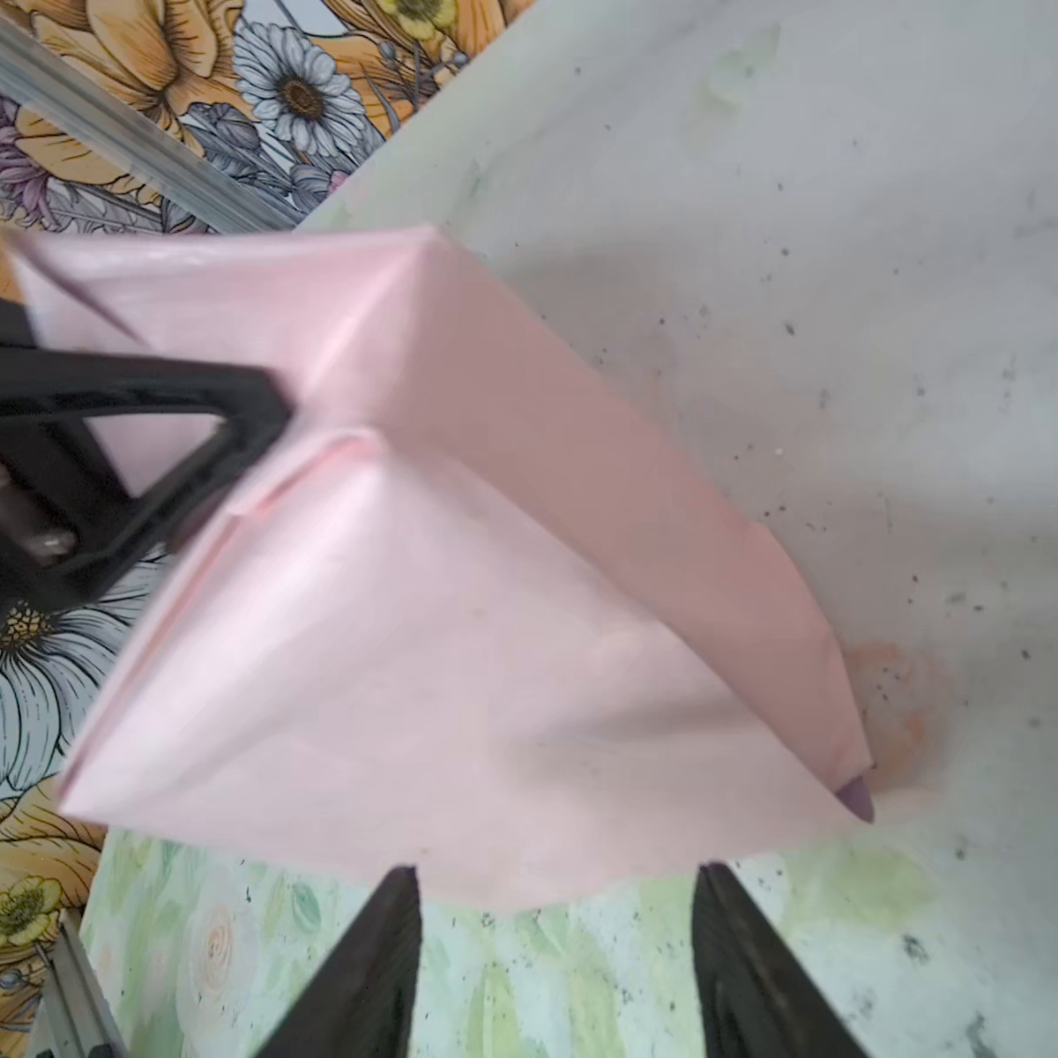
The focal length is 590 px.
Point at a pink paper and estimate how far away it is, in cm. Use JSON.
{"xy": [481, 659], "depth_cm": 10.5}
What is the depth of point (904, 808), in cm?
14.8
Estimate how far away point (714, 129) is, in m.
0.256
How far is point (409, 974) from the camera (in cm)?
8.3
